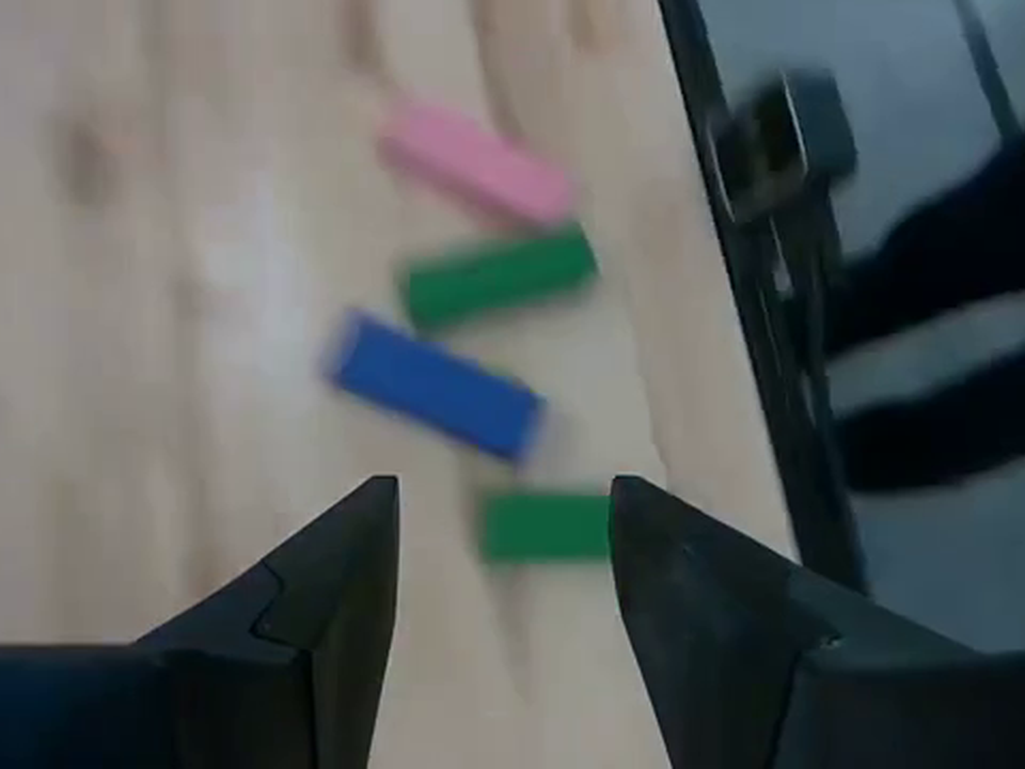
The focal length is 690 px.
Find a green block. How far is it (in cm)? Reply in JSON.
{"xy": [494, 276], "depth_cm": 26.0}
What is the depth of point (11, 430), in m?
0.22
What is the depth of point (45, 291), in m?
0.23
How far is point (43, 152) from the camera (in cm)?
24.3
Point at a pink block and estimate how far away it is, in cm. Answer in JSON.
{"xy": [436, 142], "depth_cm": 26.7}
